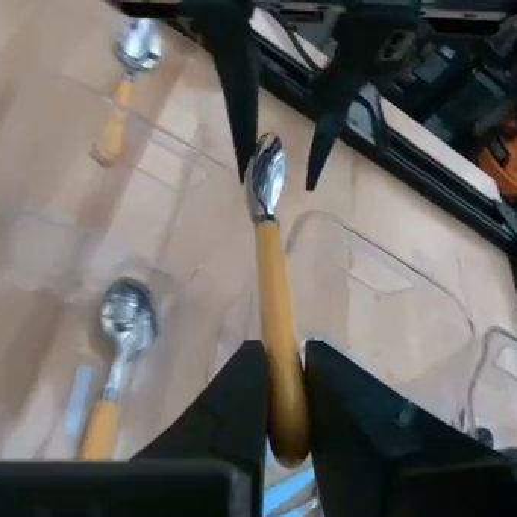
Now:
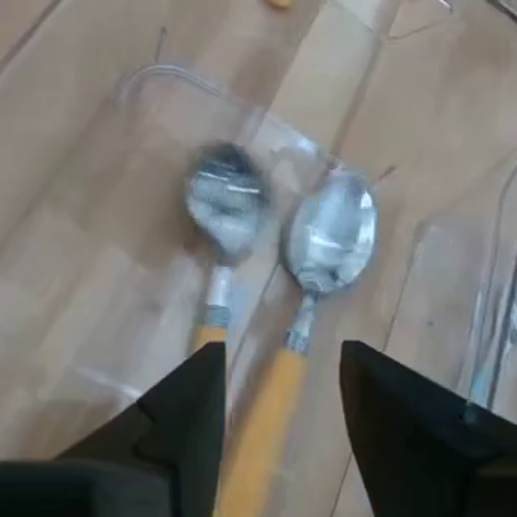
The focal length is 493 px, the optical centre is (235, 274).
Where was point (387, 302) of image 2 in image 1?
[203, 366]
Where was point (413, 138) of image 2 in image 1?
[214, 248]
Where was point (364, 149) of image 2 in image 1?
[179, 258]
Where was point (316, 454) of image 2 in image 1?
hidden
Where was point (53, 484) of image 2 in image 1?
on the gripper
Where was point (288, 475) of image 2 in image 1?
hidden
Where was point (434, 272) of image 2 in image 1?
[236, 341]
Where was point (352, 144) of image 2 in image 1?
[170, 255]
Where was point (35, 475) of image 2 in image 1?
on the gripper
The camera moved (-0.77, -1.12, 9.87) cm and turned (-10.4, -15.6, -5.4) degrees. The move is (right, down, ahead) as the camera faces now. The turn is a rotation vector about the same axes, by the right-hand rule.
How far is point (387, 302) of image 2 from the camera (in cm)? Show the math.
Same point in image 1: (203, 366)
Lens distortion: small
Without the rotation = (203, 366) rotated by (10.4, 15.6, 5.4) degrees = (334, 279)
Parallax in x = 334 − 387 = -53 px
Pixels from centre = 334 − 235 = 99 px
Depth = (focal length × move right − pixels from centre × move ahead) / parallax = (493 × (-0.77) − 99 × 9.87) / (-53) = (-379.61 − 977.13) / (-53) = -1356.74 / (-53) = 25.6 cm
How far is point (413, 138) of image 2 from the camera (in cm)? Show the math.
Same point in image 1: (214, 248)
Lens distortion: small
Without the rotation = (214, 248) rotated by (10.4, 15.6, 5.4) degrees = (359, 159)
Parallax in x = 359 − 413 = -54 px
Pixels from centre = 359 − 235 = 124 px
Depth = (focal length × move right − pixels from centre × move ahead) / parallax = (493 × (-0.77) − 124 × 9.87) / (-54) = (-379.61 − 1223.88) / (-54) = -1603.49 / (-54) = 29.7 cm
